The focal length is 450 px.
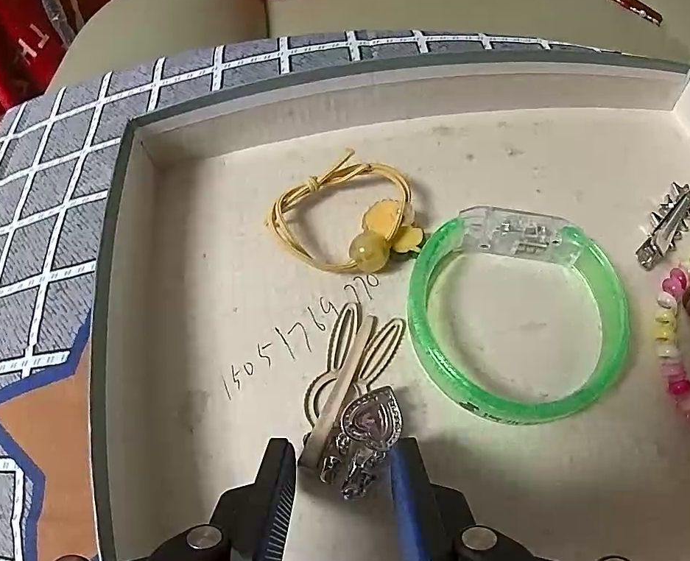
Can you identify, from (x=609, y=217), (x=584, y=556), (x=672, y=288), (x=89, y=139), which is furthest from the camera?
(x=89, y=139)

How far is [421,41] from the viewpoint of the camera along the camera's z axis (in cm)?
23.7

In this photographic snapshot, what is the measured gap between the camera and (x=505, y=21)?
406 millimetres

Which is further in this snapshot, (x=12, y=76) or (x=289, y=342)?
(x=12, y=76)

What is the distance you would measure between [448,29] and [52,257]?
411 mm

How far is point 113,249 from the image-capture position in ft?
0.469

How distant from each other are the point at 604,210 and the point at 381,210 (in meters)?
0.095

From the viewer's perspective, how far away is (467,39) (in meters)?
0.238

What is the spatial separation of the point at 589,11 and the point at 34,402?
61.6cm

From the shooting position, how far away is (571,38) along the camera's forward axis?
0.384 metres

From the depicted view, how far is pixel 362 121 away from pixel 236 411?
0.437ft

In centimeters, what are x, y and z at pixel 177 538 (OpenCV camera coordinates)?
(-3.1, 4.6, 6.9)

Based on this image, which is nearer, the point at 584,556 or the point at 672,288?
the point at 584,556

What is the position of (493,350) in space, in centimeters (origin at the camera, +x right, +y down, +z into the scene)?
(4.8, 2.2, 14.0)

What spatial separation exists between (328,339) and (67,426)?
10.5 centimetres

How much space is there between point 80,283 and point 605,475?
21.4 centimetres

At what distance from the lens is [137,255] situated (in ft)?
0.514

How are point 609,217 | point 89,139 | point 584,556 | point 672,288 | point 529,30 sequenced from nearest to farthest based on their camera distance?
point 584,556
point 672,288
point 609,217
point 89,139
point 529,30

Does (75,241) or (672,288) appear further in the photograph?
(75,241)

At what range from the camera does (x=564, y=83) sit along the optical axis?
0.187 meters

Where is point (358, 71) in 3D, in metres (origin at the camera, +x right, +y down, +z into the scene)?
(0.006, -0.087, 0.175)

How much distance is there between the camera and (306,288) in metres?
0.157

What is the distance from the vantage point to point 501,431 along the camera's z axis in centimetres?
12.7
